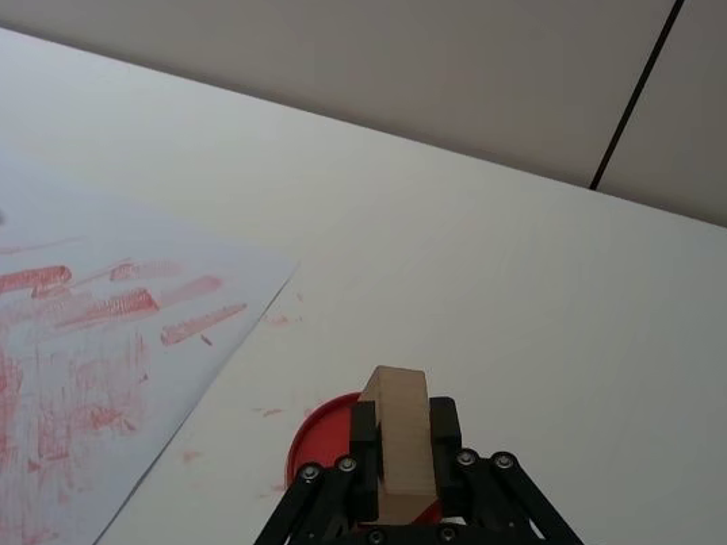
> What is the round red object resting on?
The round red object is resting on the white table.
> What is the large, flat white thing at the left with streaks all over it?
It is a sheet of paper with red marks on it.
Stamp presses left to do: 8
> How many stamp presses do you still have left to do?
I have 8 stamp presses left to do.
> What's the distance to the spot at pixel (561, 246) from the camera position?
Roughly 32.4 cm from the viewpoint.
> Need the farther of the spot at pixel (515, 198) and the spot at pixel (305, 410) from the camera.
The spot at pixel (515, 198) is more distant.
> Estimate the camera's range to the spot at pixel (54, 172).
Roughly 34.3 cm from the viewpoint.
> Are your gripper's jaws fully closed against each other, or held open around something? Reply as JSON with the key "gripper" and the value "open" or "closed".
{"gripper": "open"}
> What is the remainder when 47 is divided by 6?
The remainder is 5.
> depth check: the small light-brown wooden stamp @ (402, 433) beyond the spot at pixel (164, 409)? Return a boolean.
False
